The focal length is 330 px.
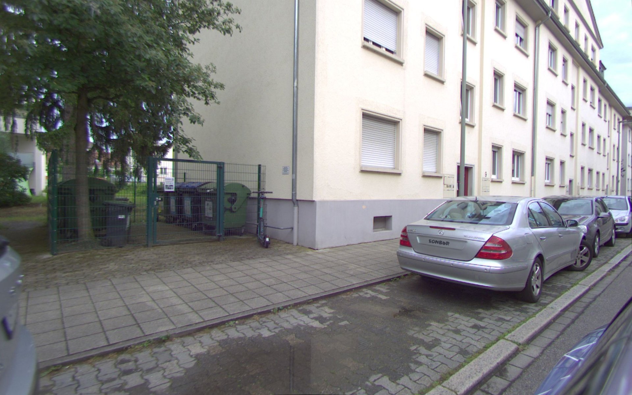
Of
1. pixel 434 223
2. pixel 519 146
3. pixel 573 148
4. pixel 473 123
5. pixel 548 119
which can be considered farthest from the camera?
pixel 573 148

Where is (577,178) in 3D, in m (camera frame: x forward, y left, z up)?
(22.57, -18.36, 0.99)

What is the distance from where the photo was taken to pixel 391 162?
9480mm

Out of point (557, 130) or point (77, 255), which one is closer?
point (77, 255)

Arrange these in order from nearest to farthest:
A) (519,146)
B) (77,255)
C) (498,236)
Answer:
(498,236)
(77,255)
(519,146)

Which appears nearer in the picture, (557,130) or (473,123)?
(473,123)

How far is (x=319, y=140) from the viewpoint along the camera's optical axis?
295 inches

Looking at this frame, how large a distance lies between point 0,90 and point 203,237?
5.25m

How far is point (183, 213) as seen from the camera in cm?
1035

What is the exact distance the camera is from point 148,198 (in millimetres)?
7017

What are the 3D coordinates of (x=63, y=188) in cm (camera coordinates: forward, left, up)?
(738, 560, 11)

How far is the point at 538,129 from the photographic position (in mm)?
16835

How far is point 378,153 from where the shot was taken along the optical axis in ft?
29.9

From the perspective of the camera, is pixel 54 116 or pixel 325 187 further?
pixel 54 116

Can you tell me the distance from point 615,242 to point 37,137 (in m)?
20.3

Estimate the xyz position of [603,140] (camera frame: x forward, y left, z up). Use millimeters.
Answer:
(28717, -25632, 4541)

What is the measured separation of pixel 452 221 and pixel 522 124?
46.3ft

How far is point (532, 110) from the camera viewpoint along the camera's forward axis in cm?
1668

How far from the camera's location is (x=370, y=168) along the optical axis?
28.1ft

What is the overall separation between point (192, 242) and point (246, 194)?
1.89 m

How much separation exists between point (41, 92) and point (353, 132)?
7337mm

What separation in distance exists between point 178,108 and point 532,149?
17.5 metres

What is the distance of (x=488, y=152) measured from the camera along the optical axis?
13.4m
